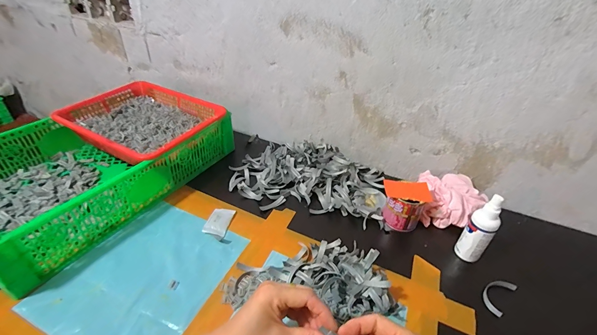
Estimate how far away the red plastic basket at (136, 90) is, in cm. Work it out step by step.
Opposite edges: (50, 115), (226, 109)
Physical size ~ 39.0 cm
Size in the image = sqrt((226 - 50)**2 + (115 - 109)**2) = 176 px
Focal length ~ 300 px
Distance = focal length * physical size / size in the image = 300 * 39.0 / 176 = 66.5 cm
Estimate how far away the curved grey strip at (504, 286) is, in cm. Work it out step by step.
Opposite edges: (510, 282), (493, 314)
Physical size ~ 5.6 cm
Size in the image = sqrt((510 - 493)**2 + (314 - 282)**2) = 36 px
Distance = focal length * physical size / size in the image = 300 * 5.6 / 36 = 46.7 cm
